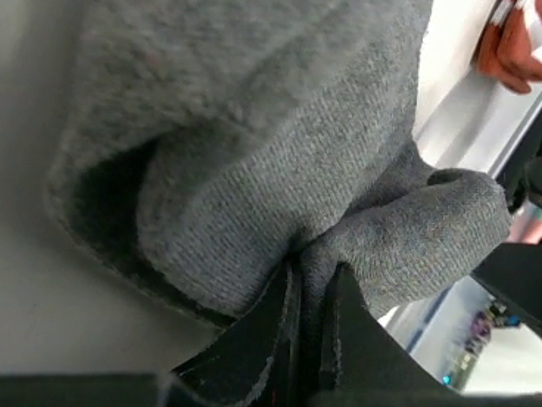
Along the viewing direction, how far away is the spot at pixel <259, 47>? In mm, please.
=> Looks like 82 millimeters.
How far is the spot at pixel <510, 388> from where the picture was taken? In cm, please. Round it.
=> Close to 90 centimeters.
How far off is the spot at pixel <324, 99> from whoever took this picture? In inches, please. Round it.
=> That's 4 inches.
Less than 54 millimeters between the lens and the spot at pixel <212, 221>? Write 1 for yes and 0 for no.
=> 0
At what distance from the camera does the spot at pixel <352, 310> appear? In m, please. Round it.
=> Looks like 0.11 meters.
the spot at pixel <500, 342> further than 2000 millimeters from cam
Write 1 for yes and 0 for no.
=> 0
